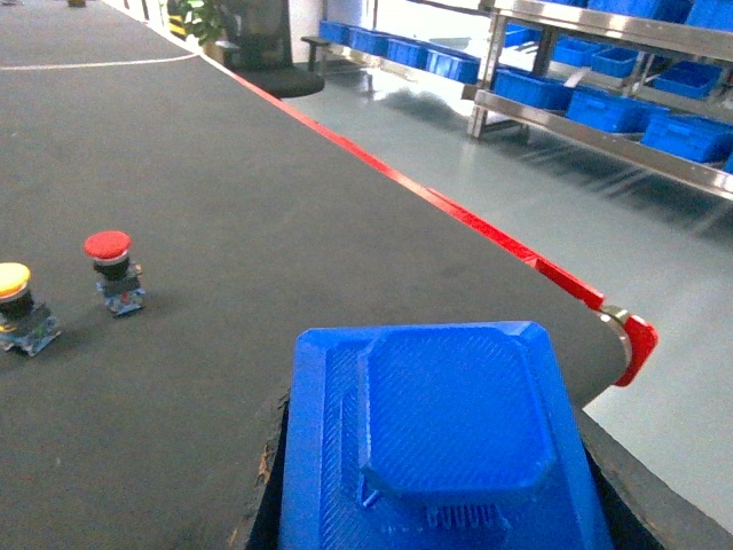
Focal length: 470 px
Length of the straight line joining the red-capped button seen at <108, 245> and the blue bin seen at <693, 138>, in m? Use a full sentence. From the red-capped button seen at <108, 245> to the blue bin seen at <693, 138> it is 2.73 metres.
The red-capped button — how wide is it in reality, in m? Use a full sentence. A grasp on the red-capped button requires a jaw opening of about 0.04 metres.
